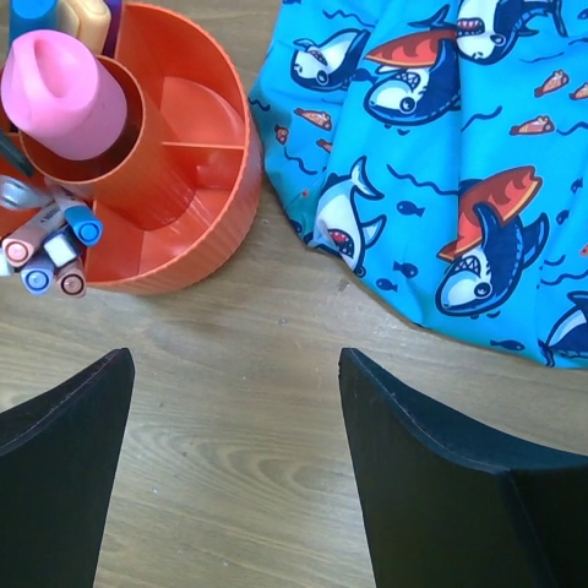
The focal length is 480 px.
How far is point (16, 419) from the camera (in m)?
0.091
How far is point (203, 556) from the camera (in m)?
0.311
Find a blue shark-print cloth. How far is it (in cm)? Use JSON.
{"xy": [471, 147], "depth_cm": 25.7}
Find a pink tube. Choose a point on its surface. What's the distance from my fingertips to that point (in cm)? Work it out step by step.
Where the fingertips would meet: pixel (233, 360), depth ≈ 14.9 cm
Pink tube: pixel (60, 80), depth ≈ 17.9 cm
Ahead = object depth - fingertip depth = 17.9 - 14.9 = 3.0 cm
Right of the fingertips ≈ -6.6 cm
Down from the fingertips ≈ -10.1 cm
Straight-line distance = √(ahead² + right² + down²) = √(3.0² + (-6.6)² + (-10.1)²) = 12.4 cm
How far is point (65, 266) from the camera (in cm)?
21.2
